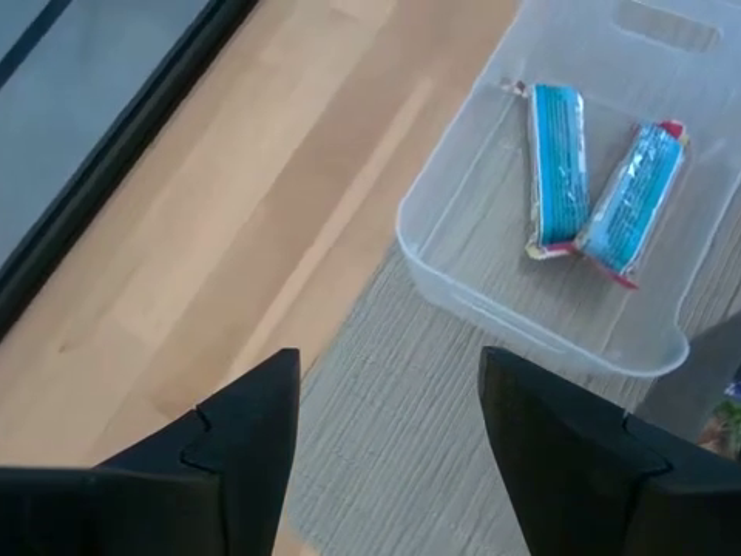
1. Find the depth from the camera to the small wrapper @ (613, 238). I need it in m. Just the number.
0.270
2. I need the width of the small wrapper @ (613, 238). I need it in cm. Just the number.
3.2
